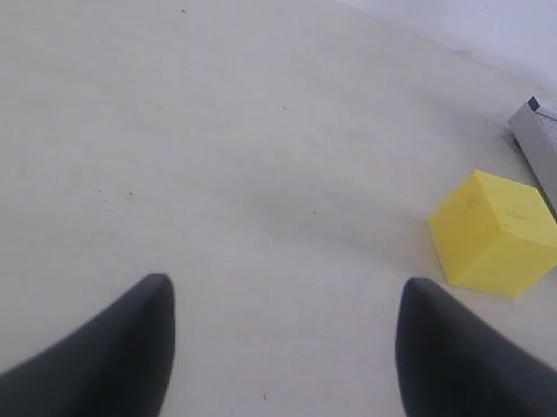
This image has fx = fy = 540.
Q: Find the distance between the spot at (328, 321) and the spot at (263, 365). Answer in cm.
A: 5.4
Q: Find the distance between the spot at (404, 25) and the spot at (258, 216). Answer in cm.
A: 42.8
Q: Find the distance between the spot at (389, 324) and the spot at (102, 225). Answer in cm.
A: 18.2
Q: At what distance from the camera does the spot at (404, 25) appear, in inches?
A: 26.4
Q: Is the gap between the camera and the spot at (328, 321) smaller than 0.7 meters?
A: Yep
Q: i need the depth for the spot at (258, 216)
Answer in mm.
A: 355
